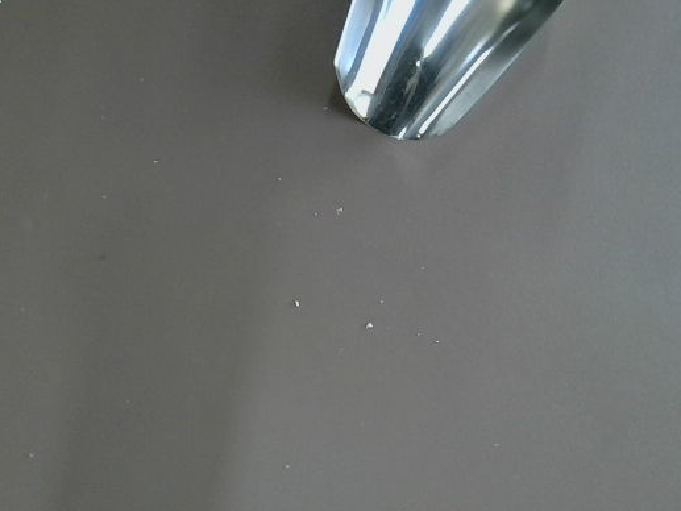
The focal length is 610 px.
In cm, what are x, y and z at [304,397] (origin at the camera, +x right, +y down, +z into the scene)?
(-1.9, 7.5, 32.2)

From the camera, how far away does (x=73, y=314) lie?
1.047 ft

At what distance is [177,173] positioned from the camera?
319 mm

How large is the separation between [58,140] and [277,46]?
0.125 meters

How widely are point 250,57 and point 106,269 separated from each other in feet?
0.444

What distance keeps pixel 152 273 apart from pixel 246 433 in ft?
0.325

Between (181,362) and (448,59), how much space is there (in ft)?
0.676

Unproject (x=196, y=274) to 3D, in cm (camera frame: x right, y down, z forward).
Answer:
(-7.6, 1.0, 32.0)

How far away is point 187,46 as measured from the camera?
318mm

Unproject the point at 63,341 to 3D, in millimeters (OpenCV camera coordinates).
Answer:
(-147, 46, 319)

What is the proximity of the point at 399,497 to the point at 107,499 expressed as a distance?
0.511 ft

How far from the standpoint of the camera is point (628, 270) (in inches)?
12.72

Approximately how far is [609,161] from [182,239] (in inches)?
8.95

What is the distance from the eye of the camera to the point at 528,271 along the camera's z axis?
0.322 meters

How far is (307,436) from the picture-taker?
1.056 feet

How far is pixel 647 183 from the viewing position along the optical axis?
0.323 metres

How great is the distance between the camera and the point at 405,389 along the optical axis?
32.2 centimetres

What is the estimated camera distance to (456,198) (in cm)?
32.1
